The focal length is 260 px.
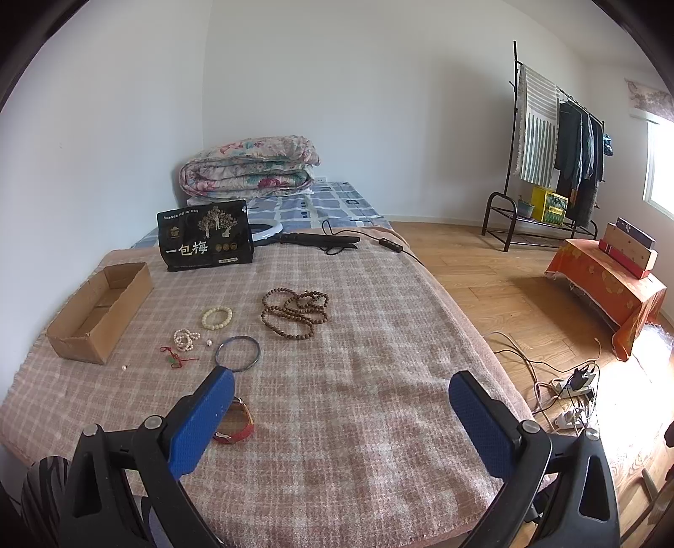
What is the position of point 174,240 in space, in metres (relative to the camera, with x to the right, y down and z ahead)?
(-0.395, -0.125, 0.522)

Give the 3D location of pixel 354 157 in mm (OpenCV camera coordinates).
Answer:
(106, -945, 1642)

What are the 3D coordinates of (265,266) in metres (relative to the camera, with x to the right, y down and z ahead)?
(-0.169, -0.060, 0.571)

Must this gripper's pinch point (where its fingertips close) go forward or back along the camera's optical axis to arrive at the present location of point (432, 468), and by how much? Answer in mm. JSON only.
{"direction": "forward", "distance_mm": 85}

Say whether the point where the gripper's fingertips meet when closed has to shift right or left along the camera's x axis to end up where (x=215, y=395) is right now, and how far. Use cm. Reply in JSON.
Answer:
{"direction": "left", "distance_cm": 4.9}

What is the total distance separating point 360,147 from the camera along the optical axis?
160.5 cm

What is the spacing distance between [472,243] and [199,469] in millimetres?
1919

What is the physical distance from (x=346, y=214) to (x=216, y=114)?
1276mm

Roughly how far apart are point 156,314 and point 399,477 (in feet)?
1.59

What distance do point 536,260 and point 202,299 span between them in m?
2.04

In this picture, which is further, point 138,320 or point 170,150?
point 170,150

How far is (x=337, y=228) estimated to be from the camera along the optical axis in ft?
2.58

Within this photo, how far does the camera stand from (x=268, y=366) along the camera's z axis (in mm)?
333

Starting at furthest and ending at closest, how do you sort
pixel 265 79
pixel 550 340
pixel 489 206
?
1. pixel 489 206
2. pixel 265 79
3. pixel 550 340

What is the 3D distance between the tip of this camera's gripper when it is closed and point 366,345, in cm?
25.0

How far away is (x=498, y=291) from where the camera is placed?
3.705ft

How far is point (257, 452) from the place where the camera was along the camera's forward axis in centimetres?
22.8

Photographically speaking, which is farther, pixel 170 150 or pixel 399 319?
pixel 170 150

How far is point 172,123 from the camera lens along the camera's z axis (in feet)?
3.07

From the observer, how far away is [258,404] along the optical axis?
0.920ft

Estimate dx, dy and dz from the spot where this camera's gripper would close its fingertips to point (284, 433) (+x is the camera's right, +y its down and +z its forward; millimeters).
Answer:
(-61, 118, 121)

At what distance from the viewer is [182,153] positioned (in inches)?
44.59

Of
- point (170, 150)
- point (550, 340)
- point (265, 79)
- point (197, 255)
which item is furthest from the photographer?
point (265, 79)

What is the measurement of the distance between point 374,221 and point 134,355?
840mm

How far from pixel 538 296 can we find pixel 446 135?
1.35m

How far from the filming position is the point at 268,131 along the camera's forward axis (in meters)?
1.45
